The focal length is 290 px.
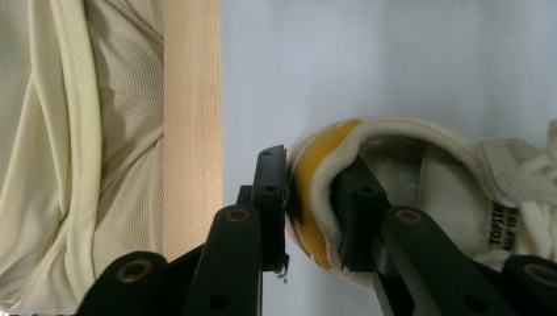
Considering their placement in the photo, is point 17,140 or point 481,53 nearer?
point 481,53

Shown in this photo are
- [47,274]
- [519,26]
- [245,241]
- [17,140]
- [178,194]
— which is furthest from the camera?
[47,274]

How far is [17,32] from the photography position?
0.21 metres

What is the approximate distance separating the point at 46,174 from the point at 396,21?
0.27 metres

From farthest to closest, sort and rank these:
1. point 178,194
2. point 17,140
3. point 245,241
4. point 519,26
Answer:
1. point 17,140
2. point 178,194
3. point 519,26
4. point 245,241

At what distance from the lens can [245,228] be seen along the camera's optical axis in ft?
0.22

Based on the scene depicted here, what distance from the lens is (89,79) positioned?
0.21m

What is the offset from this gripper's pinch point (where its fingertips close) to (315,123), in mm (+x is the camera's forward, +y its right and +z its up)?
(35, 11, 24)

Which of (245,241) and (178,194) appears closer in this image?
(245,241)

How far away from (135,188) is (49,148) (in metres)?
0.07

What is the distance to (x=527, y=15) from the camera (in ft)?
0.45

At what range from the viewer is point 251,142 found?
0.15 m

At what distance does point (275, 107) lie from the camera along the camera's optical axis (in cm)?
15.0

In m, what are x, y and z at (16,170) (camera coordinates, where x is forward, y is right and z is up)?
(0.215, -0.199, -0.010)

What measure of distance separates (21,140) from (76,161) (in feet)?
0.13

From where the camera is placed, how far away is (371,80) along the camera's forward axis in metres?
0.14

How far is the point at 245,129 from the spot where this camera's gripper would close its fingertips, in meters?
0.05

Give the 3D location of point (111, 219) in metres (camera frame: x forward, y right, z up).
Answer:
(0.235, -0.138, -0.051)

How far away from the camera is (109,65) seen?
8.51 inches

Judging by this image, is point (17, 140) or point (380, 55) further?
point (17, 140)

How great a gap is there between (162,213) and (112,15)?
0.528 ft

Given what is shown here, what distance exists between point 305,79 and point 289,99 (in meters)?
0.01

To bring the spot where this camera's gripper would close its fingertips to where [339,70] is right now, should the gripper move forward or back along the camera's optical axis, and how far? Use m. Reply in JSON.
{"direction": "forward", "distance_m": 0.033}

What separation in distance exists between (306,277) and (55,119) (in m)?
0.21

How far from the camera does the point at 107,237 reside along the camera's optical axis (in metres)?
0.23

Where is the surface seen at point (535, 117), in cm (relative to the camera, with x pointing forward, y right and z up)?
(13.7, 12.4, 1.9)

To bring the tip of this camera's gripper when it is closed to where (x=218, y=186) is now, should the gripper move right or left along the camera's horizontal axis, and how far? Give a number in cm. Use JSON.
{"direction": "left", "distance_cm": 4.5}
